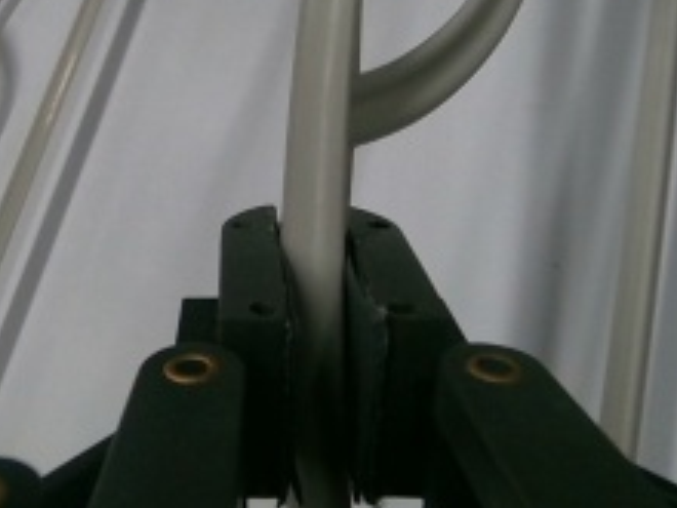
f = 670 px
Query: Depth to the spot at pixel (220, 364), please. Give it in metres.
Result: 0.072 metres
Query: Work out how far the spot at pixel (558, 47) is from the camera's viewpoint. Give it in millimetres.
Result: 215 millimetres
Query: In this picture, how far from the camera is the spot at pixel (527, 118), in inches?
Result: 8.2 inches
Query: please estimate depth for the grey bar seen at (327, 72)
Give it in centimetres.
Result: 9.2 centimetres
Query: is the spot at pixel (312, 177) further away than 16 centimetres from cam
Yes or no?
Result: no
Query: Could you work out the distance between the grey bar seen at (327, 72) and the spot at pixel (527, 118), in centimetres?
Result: 13.1 centimetres
